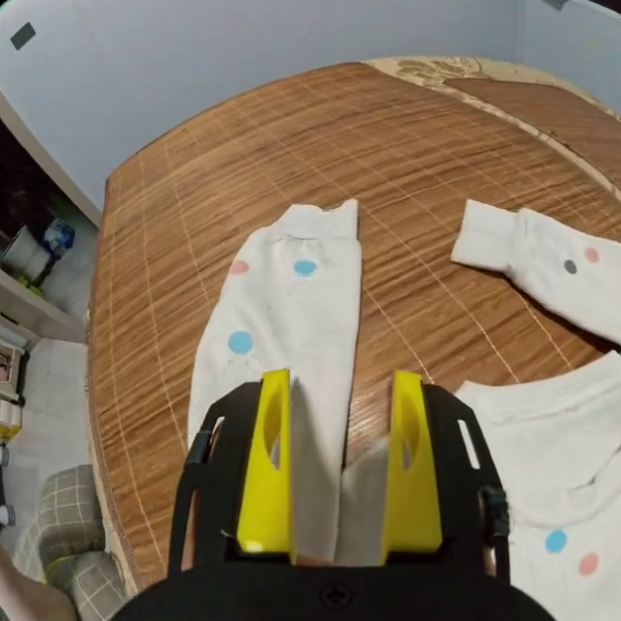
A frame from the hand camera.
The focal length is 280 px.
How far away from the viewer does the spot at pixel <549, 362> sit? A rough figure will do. 20 centimetres.
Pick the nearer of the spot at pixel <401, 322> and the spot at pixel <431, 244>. The spot at pixel <401, 322>.
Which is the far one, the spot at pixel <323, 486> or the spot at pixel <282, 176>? The spot at pixel <282, 176>.
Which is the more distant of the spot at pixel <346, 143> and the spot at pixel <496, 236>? The spot at pixel <346, 143>.
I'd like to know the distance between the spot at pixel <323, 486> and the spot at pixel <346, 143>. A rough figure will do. 51 centimetres.
